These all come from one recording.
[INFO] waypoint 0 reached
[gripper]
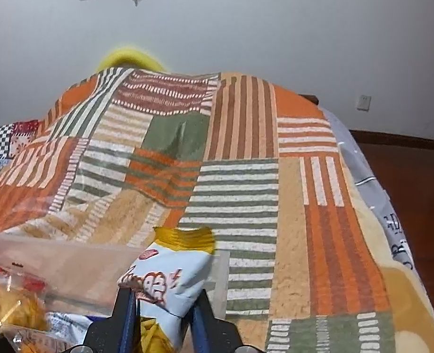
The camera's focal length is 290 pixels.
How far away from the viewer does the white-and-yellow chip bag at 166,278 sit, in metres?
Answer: 0.097
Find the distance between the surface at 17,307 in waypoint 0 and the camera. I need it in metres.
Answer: 0.117
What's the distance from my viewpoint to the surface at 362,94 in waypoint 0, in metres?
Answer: 1.465
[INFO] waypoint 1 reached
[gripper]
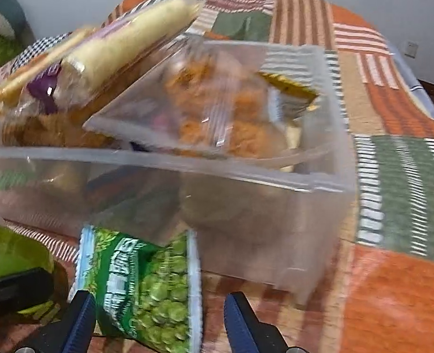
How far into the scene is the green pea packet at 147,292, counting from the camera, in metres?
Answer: 0.112
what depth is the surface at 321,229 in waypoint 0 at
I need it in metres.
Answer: 0.312
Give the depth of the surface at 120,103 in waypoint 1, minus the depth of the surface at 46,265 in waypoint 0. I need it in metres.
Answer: -0.100
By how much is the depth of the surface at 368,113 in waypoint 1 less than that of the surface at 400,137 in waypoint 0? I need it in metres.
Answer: 1.331
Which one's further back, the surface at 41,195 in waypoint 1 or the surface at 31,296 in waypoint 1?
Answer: surface at 41,195 in waypoint 1
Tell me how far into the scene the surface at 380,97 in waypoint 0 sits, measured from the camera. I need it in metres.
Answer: 1.475
